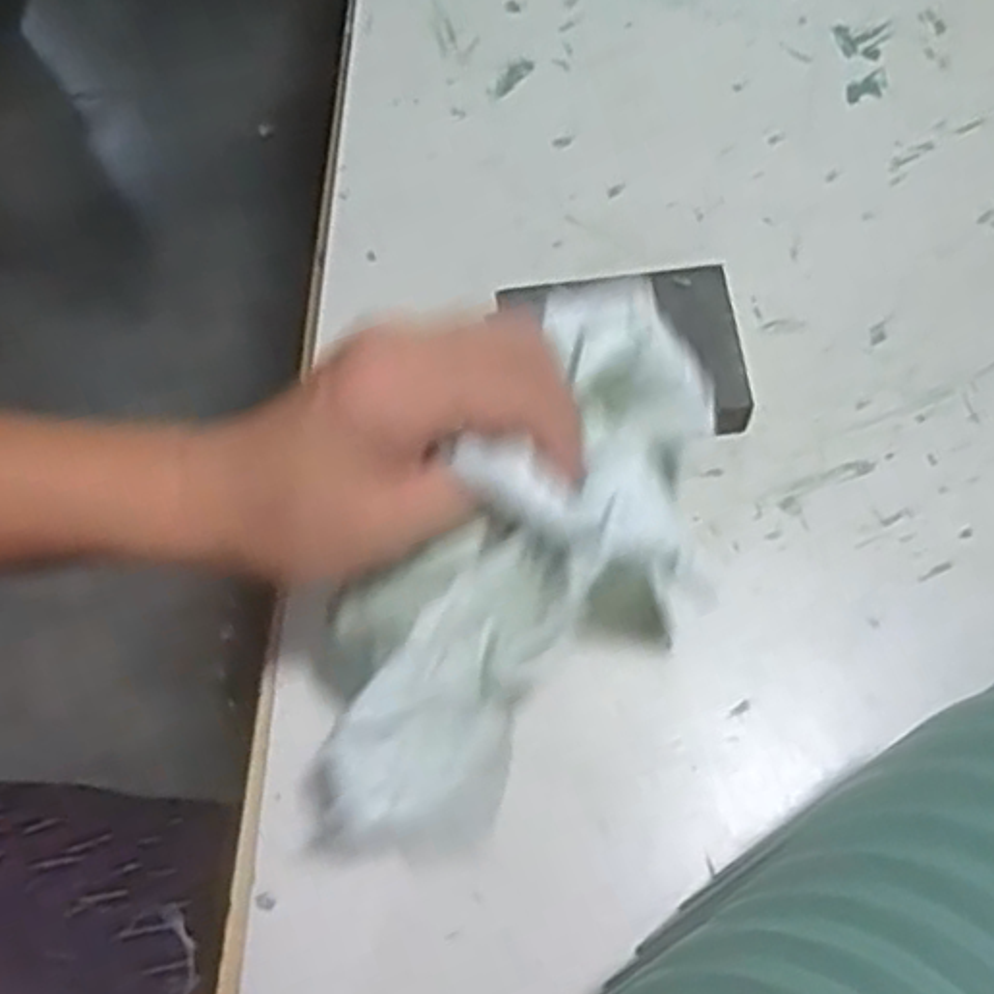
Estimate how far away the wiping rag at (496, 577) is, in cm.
38.9
